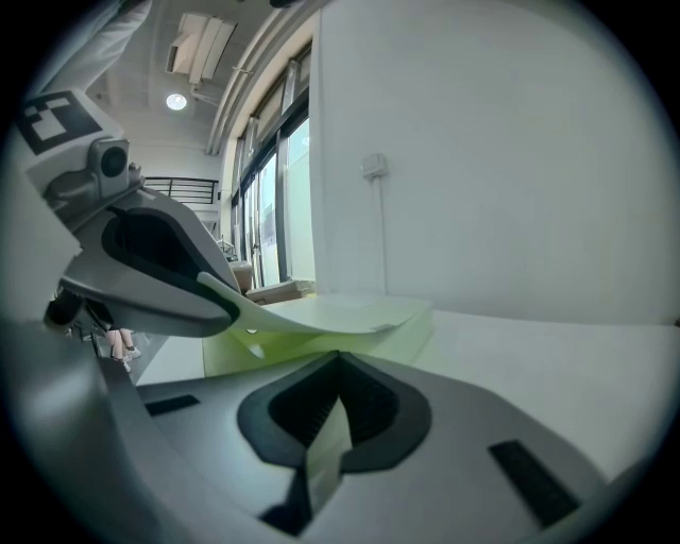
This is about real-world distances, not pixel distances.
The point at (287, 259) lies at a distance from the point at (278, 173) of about 0.993 m.
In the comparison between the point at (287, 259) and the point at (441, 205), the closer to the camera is the point at (441, 205).
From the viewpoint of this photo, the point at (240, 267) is 0.782 m away.
